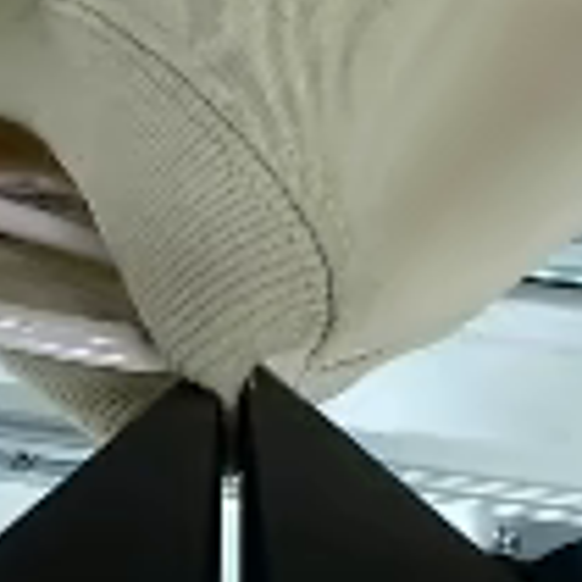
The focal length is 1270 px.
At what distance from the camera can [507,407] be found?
47.2 centimetres

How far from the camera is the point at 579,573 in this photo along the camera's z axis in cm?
46.5

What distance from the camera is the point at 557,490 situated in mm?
482

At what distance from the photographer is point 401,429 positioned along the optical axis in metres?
0.48

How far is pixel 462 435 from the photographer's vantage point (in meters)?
0.48
